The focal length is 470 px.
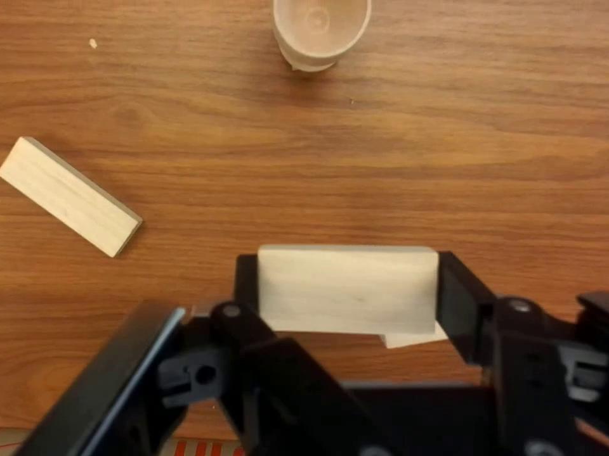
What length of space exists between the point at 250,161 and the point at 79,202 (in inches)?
4.42

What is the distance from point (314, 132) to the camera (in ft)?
1.00

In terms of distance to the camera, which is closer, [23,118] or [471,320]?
[471,320]

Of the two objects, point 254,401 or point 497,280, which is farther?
point 497,280

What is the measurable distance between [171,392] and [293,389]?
4.1cm

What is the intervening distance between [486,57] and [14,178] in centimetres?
30.8

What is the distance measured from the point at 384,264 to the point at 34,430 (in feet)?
0.38

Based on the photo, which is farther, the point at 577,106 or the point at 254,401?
the point at 577,106

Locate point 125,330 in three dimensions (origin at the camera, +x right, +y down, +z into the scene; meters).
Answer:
(-0.043, 0.024, 0.108)

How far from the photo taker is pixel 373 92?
0.994 ft

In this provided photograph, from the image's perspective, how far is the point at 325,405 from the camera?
80 millimetres

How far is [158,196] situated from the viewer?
1.009ft

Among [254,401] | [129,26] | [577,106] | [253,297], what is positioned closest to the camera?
[254,401]

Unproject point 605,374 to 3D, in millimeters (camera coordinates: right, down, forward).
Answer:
(73, 36, 118)

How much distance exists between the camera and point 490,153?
1.026ft

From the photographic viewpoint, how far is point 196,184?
1.010ft

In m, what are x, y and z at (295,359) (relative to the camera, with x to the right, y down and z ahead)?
(-0.002, 0.027, 0.094)

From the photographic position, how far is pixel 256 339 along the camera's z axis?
0.341 feet

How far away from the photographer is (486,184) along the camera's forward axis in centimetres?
31.6

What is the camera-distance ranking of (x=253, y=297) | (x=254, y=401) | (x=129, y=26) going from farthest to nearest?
(x=129, y=26) → (x=253, y=297) → (x=254, y=401)

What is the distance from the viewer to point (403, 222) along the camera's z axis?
1.043ft

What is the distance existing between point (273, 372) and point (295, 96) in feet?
0.79

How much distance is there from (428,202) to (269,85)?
130 millimetres
